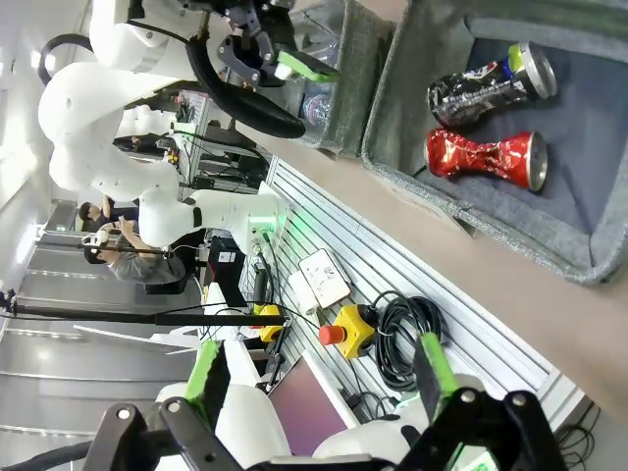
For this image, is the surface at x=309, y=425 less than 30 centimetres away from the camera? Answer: no
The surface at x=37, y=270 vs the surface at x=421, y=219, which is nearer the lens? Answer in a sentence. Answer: It looks like the surface at x=421, y=219 is nearer.
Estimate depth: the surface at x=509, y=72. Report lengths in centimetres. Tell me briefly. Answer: Depth: 25.8 centimetres.
